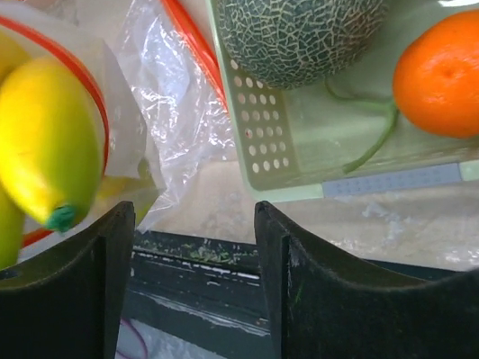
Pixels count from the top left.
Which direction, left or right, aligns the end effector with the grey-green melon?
Right, I think.
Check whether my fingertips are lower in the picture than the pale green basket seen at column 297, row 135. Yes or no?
Yes.
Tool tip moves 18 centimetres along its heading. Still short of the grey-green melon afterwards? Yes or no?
no
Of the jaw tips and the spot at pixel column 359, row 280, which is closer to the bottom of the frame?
The spot at pixel column 359, row 280 is nearer the bottom of the frame than the jaw tips.
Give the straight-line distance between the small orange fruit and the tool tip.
16.5 centimetres away.
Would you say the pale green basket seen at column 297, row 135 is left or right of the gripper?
The answer is right.
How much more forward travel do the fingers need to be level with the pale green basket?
About 15.7 centimetres along the axis.
